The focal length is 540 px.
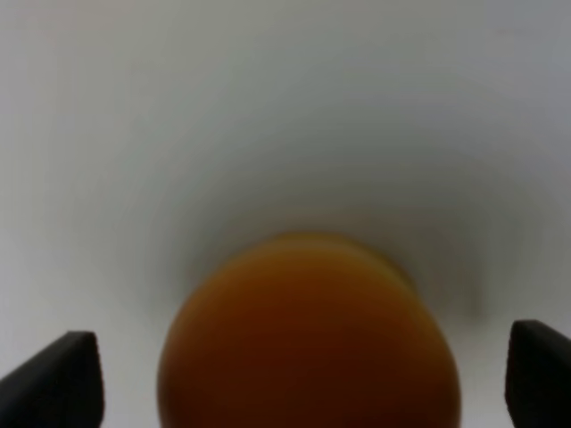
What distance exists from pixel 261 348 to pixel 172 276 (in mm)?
47

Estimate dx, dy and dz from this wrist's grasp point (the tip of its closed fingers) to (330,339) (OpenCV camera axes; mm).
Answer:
(5, -6, -12)

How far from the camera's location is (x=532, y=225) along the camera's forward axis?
0.135 m

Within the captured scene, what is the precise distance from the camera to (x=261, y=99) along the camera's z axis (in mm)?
129

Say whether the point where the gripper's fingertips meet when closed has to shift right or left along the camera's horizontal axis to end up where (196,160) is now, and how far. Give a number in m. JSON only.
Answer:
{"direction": "left", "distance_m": 0.027}

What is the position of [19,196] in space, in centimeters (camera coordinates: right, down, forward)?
(-6.9, -0.6, 14.2)

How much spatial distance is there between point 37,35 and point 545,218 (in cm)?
13.0

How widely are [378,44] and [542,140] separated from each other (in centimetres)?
4.5

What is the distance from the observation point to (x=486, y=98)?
12.6 centimetres

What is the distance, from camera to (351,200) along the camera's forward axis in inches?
5.37

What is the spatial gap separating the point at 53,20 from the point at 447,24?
0.090m

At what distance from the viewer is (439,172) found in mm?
132

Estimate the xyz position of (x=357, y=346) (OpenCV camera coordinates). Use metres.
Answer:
(0.015, 0.026, 0.108)

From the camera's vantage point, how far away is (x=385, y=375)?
0.107 m

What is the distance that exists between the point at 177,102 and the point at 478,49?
0.071 metres

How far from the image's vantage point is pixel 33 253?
0.148 m

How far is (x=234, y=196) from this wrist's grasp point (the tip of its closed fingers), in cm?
4.4

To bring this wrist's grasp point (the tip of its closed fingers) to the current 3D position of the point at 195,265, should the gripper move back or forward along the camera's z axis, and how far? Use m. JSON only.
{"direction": "forward", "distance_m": 0.026}

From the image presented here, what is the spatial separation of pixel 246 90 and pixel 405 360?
0.071m

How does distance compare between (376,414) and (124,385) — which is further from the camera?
(124,385)

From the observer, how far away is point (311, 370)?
4.18 inches

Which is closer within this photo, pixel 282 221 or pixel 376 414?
pixel 376 414

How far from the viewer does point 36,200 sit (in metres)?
0.142

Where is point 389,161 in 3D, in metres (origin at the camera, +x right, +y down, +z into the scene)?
(0.026, -0.014, 0.132)
